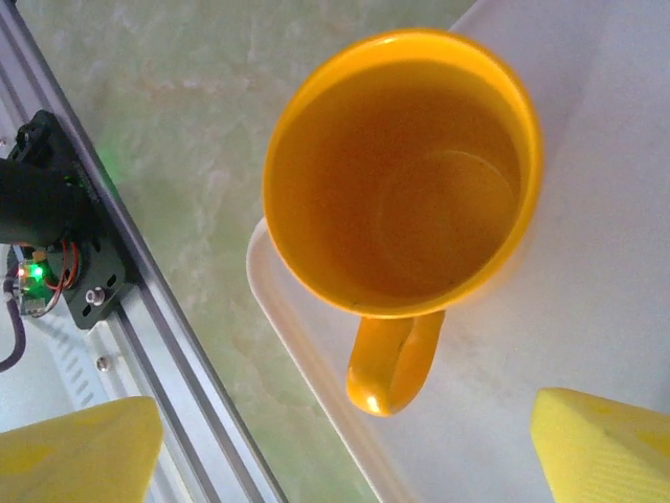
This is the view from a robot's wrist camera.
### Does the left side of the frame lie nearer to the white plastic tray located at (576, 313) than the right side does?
no

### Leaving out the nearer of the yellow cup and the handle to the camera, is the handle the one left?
no

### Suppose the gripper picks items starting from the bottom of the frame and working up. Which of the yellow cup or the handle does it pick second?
the yellow cup

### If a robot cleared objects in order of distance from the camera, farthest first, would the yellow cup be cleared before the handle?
yes

